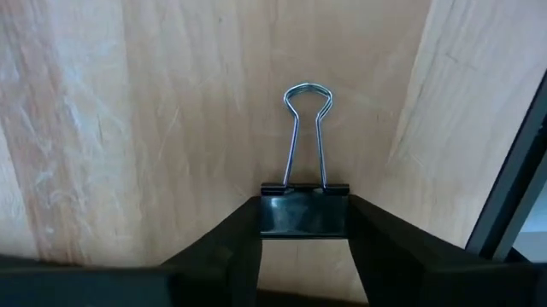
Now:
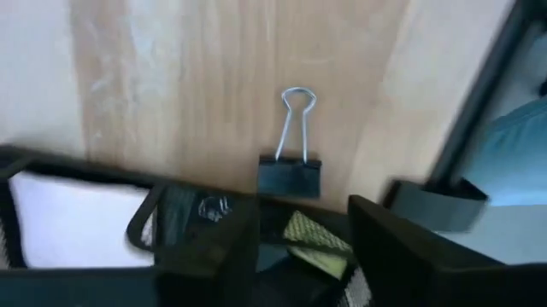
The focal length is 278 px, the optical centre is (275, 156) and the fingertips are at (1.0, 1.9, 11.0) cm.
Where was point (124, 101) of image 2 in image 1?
[73, 193]
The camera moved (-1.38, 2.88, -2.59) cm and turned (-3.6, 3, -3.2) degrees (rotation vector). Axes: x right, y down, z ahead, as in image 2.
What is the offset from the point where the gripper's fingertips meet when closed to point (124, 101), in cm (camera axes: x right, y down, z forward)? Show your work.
In image 1: (73, 193)
Lens distortion: small
Without the rotation = (73, 193) rotated by (3.6, -3, 3.2) degrees = (50, 164)
Shift in x = 50 - 124 = -74 px
Pixels from centre = 50 - 275 = -225 px
Depth = (focal length · move right - pixels from centre · move ahead) / shift = (278 · (-1.38) - (-225) · (-2.59)) / (-74) = (-383.64 - 582.75) / (-74) = -966.39 / (-74) = 13.1 cm
Right of the camera = (x - centre x) · depth / focal length = (124 - 275) · 13.1 / 278 = -7.1 cm
Down from the camera = (y - centre y) · depth / focal length = (101 - 156) · 13.1 / 278 = -2.6 cm
From the fingertips = (right, down, depth) - fingertips = (-7.1, -2.6, 13.1) - (1.0, 1.9, 11.0) = (-8.1, -4.5, 2.1) cm
Between the fingers? no
